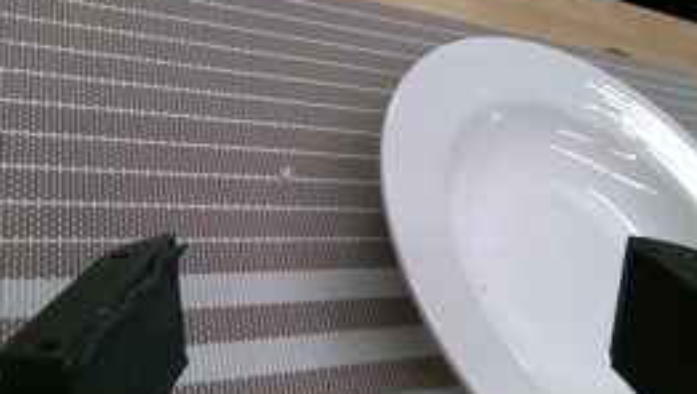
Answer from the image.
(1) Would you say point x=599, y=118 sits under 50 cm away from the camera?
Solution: Yes
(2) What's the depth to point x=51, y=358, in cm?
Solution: 6.1 cm
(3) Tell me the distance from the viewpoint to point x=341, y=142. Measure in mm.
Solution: 238 mm
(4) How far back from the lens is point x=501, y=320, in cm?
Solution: 21.6 cm
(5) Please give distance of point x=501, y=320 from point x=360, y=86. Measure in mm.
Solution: 119 mm
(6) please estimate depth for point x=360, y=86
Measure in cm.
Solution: 26.2 cm
